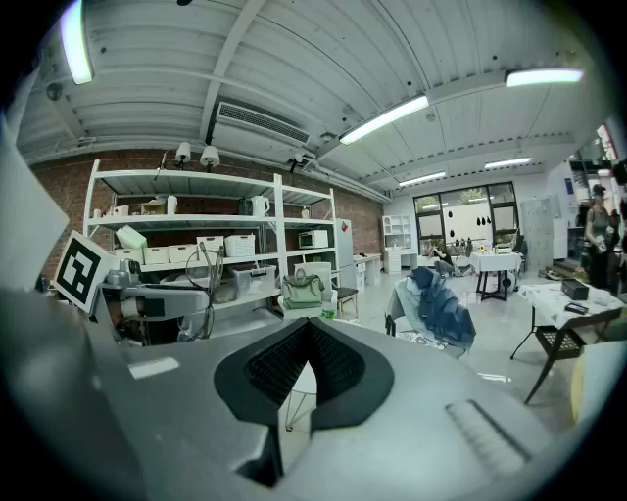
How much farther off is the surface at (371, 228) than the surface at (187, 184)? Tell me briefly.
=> Just about 3.11 m.
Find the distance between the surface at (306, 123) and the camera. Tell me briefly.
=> Roughly 1.81 m from the viewpoint.
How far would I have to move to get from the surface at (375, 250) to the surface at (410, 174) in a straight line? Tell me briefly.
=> Roughly 2.42 m.
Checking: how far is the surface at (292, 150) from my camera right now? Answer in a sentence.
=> That's 2.00 m.
